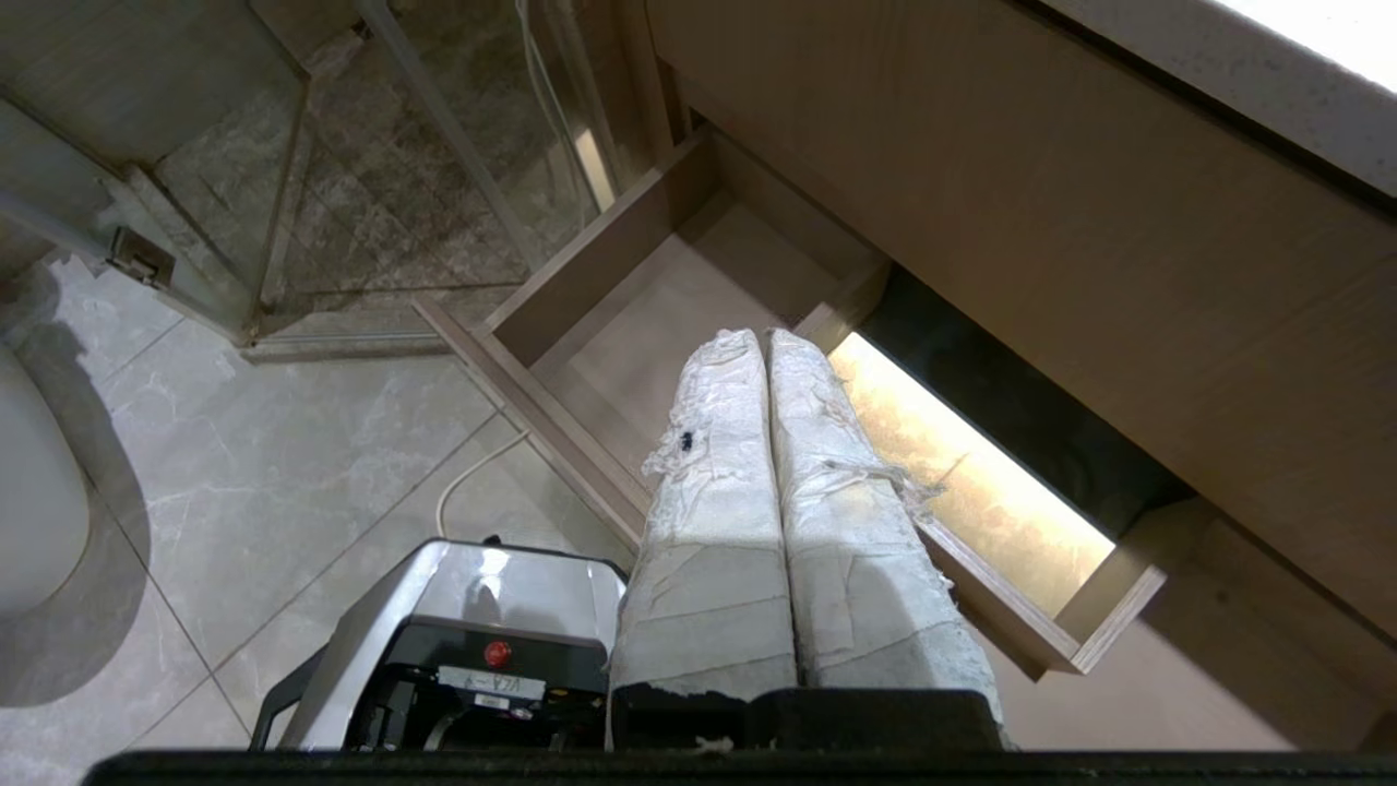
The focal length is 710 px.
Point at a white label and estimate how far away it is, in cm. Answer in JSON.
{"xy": [463, 678], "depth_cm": 82.9}
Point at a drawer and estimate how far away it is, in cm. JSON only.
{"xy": [715, 252], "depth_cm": 94.5}
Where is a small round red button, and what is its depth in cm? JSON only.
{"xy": [497, 651], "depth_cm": 82.2}
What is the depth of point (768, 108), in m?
0.681
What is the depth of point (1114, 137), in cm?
40.2
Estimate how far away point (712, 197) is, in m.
0.962
